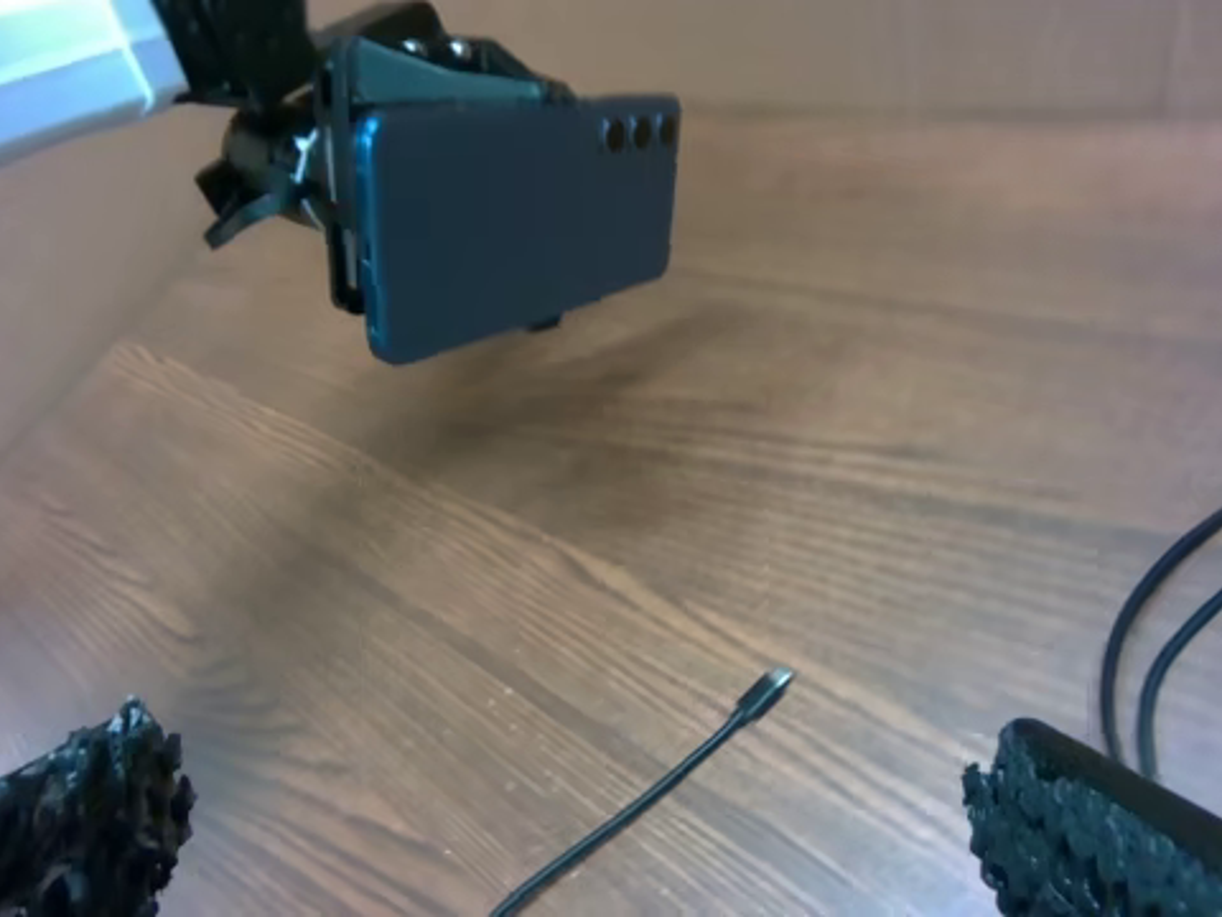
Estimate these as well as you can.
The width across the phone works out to 74 mm.
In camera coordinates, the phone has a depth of 275 mm.
